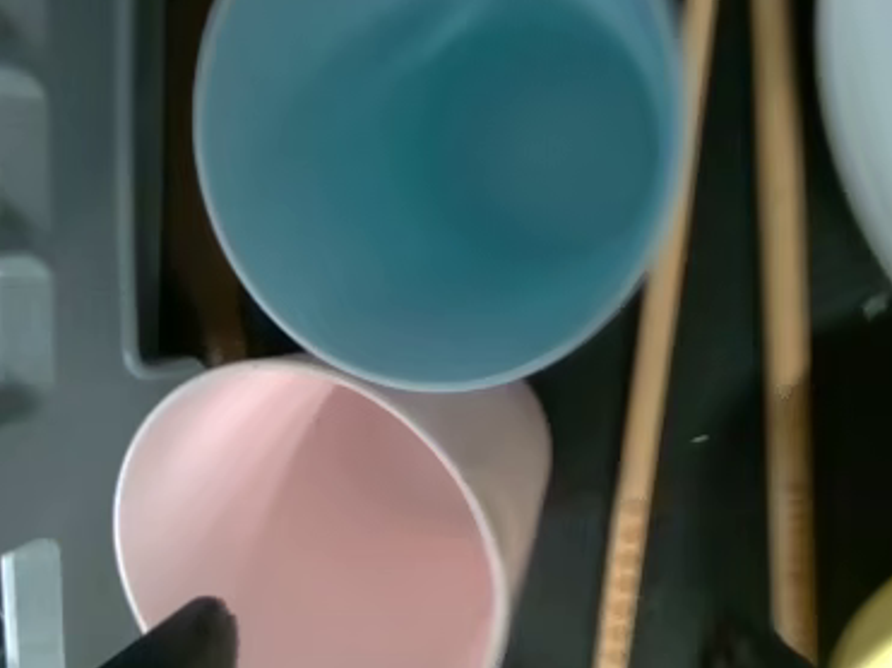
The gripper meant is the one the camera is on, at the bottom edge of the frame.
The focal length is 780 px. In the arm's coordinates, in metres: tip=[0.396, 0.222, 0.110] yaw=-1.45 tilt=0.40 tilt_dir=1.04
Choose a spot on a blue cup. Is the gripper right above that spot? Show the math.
Blue cup: at (436, 90)
Where the gripper would land: (523, 537)
Gap right in the picture ≈ -0.035 m
Gap up in the picture ≈ 0.077 m
Picture right, in the arm's axes = (cos(yaw), sin(yaw)) = (cos(-1.45), sin(-1.45)) = (0.121, -0.993)
Picture up, in the arm's axes = (-sin(yaw), cos(yaw)) = (0.993, 0.121)
Move = gap right × picture right + gap up × picture up = -0.035 × (0.121, -0.993) + 0.077 × (0.993, 0.121) = (0.072, 0.044) m
Target = tip + move = (0.396, 0.222) + (0.072, 0.044) = (0.468, 0.266) m
Length of the move = √(0.072² + 0.044²) = 0.084 m
Lined up (within 0.02 m)? 0.084 ≥ 0.02, so no
